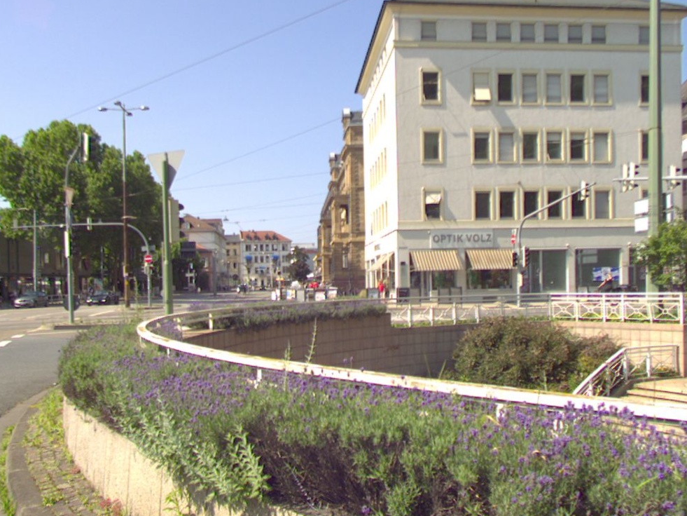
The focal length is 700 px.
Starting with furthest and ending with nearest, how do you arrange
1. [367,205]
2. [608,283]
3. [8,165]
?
1. [8,165]
2. [367,205]
3. [608,283]

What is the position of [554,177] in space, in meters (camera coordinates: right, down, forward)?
(13.57, -5.02, 46.39)

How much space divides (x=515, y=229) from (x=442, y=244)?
194 inches

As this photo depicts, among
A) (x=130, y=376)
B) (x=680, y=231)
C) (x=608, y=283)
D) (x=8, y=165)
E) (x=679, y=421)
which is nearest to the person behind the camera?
(x=130, y=376)

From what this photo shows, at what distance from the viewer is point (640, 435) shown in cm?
1759

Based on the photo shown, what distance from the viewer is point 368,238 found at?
61158 mm

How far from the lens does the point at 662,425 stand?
700 inches

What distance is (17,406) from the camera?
8769 millimetres

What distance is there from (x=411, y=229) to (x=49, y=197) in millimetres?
49764

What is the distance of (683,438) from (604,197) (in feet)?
106

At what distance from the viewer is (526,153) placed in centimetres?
5113

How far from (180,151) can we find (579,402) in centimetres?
1211

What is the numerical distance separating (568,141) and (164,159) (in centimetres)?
3816

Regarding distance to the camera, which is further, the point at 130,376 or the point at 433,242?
the point at 433,242

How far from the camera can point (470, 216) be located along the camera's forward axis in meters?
45.2

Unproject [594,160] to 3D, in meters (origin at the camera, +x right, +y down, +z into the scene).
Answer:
(16.23, -6.11, 47.01)

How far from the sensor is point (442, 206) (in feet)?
147

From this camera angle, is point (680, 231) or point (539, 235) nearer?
point (680, 231)

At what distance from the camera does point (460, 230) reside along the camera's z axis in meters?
45.0

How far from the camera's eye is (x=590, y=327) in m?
23.1

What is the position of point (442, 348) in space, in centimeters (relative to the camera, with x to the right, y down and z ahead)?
(313, 282, 2235)

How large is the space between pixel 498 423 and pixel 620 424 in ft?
9.99

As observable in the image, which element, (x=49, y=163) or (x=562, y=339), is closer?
(x=562, y=339)
